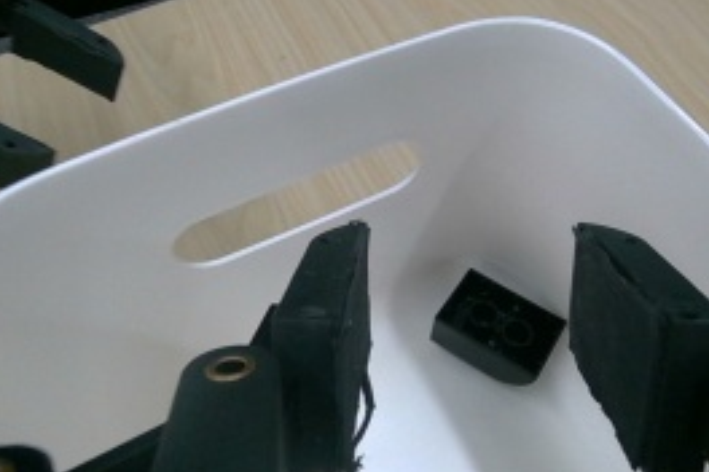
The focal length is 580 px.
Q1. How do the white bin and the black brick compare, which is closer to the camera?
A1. The white bin.

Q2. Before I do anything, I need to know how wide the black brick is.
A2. 4.6 cm.

